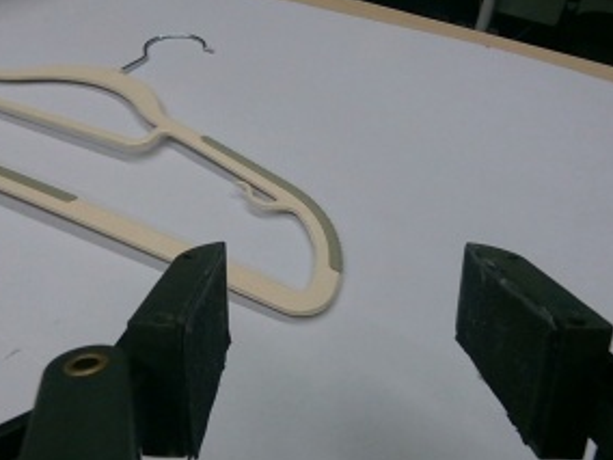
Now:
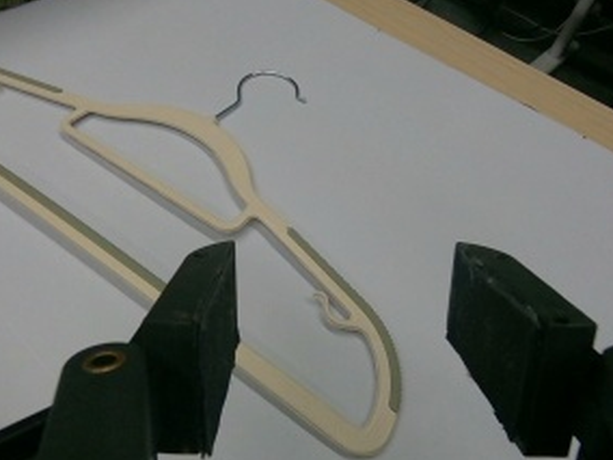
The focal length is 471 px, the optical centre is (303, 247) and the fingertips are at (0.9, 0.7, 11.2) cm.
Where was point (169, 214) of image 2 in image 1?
[76, 147]
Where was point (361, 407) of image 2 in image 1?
[300, 273]
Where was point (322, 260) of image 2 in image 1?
[238, 155]
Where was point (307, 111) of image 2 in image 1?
[216, 57]
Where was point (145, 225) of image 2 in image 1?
[49, 157]
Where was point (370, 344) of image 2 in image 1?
[301, 219]
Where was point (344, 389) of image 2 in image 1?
[279, 262]
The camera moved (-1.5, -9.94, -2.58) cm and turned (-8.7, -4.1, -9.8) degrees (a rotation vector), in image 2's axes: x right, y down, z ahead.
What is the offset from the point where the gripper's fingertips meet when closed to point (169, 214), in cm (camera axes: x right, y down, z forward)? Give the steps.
In image 1: (76, 147)
Lens distortion: small
Corrected for the turn = (76, 147) rotated by (8.7, 4.1, 9.8) degrees = (132, 38)
Disparity in y = 38 - 214 = -176 px
Pixels from centre = 38 - 247 = -209 px
Depth = (focal length · move down - pixels from centre · move ahead) / disparity = (471 · (-9.94) - (-209) · (-2.58)) / (-176) = (-4681.74 - 539.22) / (-176) = -5220.96 / (-176) = 29.7 cm
Right of the camera = (x - centre x) · depth / focal length = (169 - 303) · 29.7 / 471 = -8.4 cm
Down from the camera = (y - centre y) · depth / focal length = (214 - 247) · 29.7 / 471 = -2.1 cm
From the fingertips = (right, down, depth) - fingertips = (-8.4, -2.1, 29.7) - (0.9, 0.7, 11.2) = (-9.3, -2.8, 18.5) cm
Would the fingertips close on that exact spot? no
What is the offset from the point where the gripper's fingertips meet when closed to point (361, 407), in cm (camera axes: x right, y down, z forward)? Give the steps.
In image 1: (300, 273)
Lens distortion: small
Corrected for the turn = (300, 273) rotated by (8.7, 4.1, 9.8) degrees = (335, 204)
Disparity in y = 204 - 407 = -203 px
Pixels from centre = 204 - 247 = -43 px
Depth = (focal length · move down - pixels from centre · move ahead) / disparity = (471 · (-9.94) - (-43) · (-2.58)) / (-203) = (-4681.74 - 110.94) / (-203) = -4792.68 / (-203) = 23.6 cm
Right of the camera = (x - centre x) · depth / focal length = (361 - 303) · 23.6 / 471 = 2.9 cm
Down from the camera = (y - centre y) · depth / focal length = (407 - 247) · 23.6 / 471 = 8.0 cm
From the fingertips = (right, down, depth) - fingertips = (2.9, 8.0, 23.6) - (0.9, 0.7, 11.2) = (2.0, 7.3, 12.4) cm
Would the fingertips close on that exact spot? no
